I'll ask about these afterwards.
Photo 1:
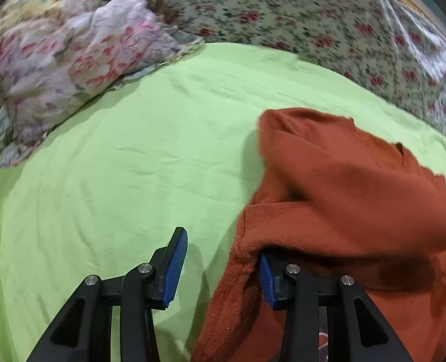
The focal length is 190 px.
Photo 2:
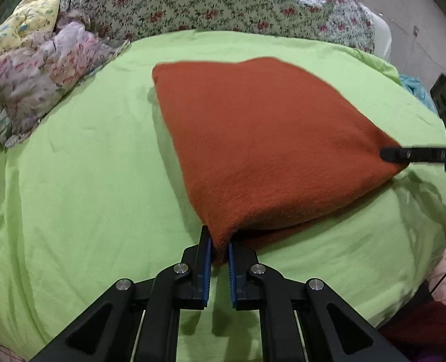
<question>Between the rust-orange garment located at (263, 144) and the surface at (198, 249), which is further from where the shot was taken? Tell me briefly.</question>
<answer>The rust-orange garment located at (263, 144), I'd say.</answer>
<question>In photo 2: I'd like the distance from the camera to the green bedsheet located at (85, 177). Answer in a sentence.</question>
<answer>The camera is 16.6 centimeters from the green bedsheet located at (85, 177).</answer>
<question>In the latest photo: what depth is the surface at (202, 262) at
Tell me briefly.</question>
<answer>8.3 centimeters, roughly.</answer>
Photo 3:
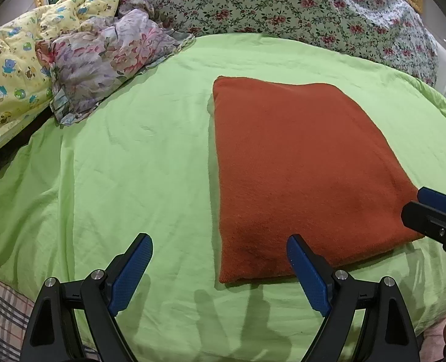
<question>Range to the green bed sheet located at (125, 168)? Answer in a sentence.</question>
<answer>The depth is 23.1 centimeters.</answer>
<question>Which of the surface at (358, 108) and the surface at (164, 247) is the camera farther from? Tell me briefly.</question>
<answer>Farther: the surface at (358, 108)</answer>
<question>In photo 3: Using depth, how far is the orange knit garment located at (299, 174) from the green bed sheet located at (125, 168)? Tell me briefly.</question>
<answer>21.7 centimeters</answer>
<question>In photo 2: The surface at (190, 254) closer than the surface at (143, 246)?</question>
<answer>Yes.</answer>
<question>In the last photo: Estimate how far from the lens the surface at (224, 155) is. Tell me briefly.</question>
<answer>Maybe 21.0 centimeters.</answer>
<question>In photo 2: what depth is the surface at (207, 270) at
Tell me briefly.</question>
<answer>8.0 centimeters or so.</answer>
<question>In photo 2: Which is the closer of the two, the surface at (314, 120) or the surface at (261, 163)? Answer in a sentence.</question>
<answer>I'd say the surface at (261, 163).</answer>
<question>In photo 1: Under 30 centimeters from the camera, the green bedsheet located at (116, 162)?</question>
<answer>Yes.</answer>
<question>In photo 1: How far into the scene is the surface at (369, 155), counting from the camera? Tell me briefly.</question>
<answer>Around 20.2 centimeters.</answer>
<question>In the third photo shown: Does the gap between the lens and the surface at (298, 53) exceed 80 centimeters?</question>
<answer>No.</answer>
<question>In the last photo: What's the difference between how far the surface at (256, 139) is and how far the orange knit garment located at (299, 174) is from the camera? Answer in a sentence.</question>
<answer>That's about 3.7 centimeters.</answer>
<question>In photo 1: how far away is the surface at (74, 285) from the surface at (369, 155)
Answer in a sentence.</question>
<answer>It comes to 36.1 centimeters.</answer>
